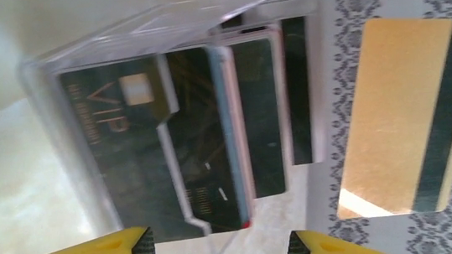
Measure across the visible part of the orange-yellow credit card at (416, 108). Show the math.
Actual size ≈ 8.6 cm
Edges: (401, 214), (430, 20)
Apparent size = √((430 - 401)² + (214 - 20)²) = 196 px
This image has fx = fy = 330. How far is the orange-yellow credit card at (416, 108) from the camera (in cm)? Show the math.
Distance from the camera = focal length × actual size / apparent size = 330 × 8.6 / 196 = 14.5 cm
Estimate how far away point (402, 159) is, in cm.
14.3
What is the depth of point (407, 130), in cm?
13.8
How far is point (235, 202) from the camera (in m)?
0.141
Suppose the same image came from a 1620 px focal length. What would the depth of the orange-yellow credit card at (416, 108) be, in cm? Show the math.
Distance from the camera = focal length × actual size / apparent size = 1620 × 8.6 / 196 = 71.1 cm
